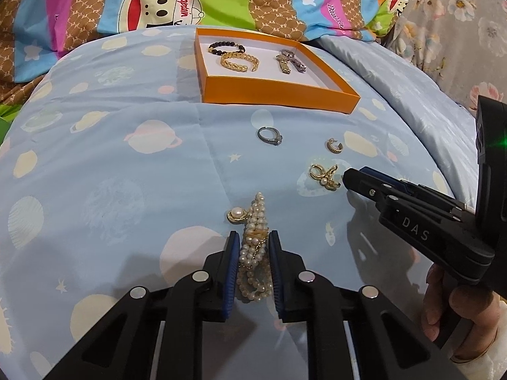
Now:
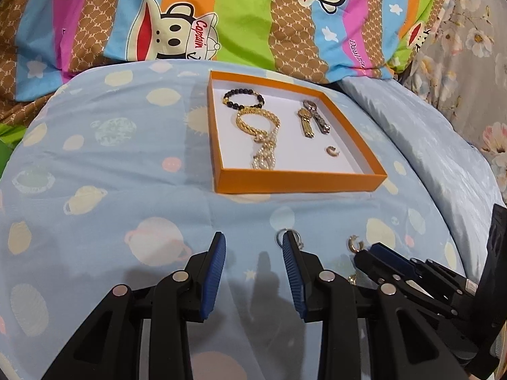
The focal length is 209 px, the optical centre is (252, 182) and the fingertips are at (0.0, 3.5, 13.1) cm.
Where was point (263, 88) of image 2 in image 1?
[244, 40]
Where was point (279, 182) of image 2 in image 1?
[257, 90]
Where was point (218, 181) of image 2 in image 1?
[205, 89]
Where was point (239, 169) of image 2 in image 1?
[222, 76]
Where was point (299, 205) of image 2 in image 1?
[277, 109]
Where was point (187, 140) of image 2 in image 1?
[179, 74]
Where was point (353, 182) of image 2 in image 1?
[327, 99]
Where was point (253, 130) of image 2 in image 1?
[235, 65]
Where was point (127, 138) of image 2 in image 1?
[127, 78]
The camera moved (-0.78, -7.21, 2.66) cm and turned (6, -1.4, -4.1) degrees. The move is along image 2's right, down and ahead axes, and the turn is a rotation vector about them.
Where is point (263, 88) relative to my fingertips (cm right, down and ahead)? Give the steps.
Same point in image 1: (244, 40)
Lens distortion: too large to triangulate
Depth ≈ 32.0 cm
Right of the camera ≈ 1.8 cm
Down from the camera ≈ -15.6 cm
From the fingertips = (right, down, depth) - fingertips = (1.8, -15.6, 32.0) - (0.0, 3.5, 13.1) = (1.8, -19.1, 18.9) cm
Between the fingers? no
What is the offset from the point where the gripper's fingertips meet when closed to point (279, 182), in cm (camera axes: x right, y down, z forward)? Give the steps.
Same point in image 1: (257, 90)
Lens distortion: too large to triangulate
Depth ≈ 18.3 cm
Right of the camera = (x - centre x) × depth / focal length = (279 - 252) × 18.3 / 209 = 2.4 cm
Down from the camera = (y - centre y) × depth / focal length = (182 - 182) × 18.3 / 209 = 0.0 cm
From the fingertips = (right, down, depth) - fingertips = (2.4, 0.0, 18.3) - (0.0, 3.5, 13.1) = (2.4, -3.5, 5.2) cm
Between the fingers? no
